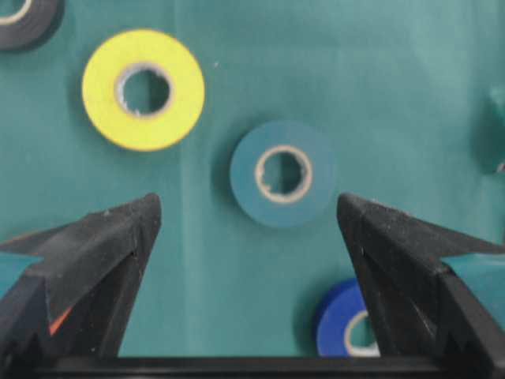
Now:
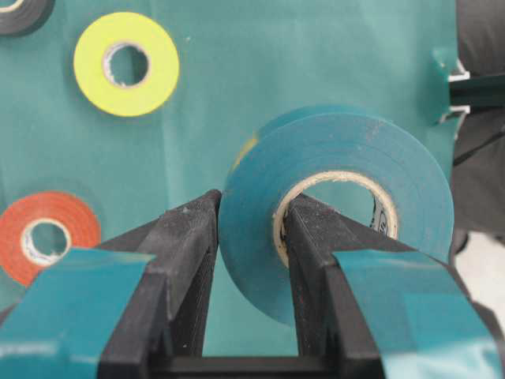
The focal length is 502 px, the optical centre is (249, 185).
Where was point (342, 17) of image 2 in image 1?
[391, 48]
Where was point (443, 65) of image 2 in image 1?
[501, 107]
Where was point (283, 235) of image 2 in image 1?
moved
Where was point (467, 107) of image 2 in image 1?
out of view
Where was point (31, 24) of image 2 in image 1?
[35, 38]
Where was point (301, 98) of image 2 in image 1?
[341, 137]
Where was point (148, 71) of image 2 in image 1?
[168, 98]
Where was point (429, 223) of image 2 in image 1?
out of view
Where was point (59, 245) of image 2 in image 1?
hidden
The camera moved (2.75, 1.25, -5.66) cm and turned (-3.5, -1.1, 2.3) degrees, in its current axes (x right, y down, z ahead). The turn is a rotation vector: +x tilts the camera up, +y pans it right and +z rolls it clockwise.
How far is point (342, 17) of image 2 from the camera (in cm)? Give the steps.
Match in image 1: (391, 48)
Lens distortion: small
Without the rotation = (391, 48) rotated by (3.5, 1.1, -2.3) degrees = (398, 8)
Shift in x = 398 − 342 = 56 px
Pixels from centre = 398 − 249 = 149 px
Depth = (focal length × move right − pixels from centre × move ahead) / shift = (502 × 2.75 − 149 × (-5.66)) / 56 = (1380.5 − (-843.34)) / 56 = 2223.84 / 56 = 39.7 cm
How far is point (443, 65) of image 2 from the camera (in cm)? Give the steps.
Match in image 1: (501, 107)
Lens distortion: small
Without the rotation = (501, 107) rotated by (3.5, 1.1, -2.3) degrees = (512, 64)
Shift in x = 512 − 443 = 69 px
Pixels from centre = 512 − 249 = 263 px
Depth = (focal length × move right − pixels from centre × move ahead) / shift = (502 × 2.75 − 263 × (-5.66)) / 69 = (1380.5 − (-1488.58)) / 69 = 2869.08 / 69 = 41.6 cm
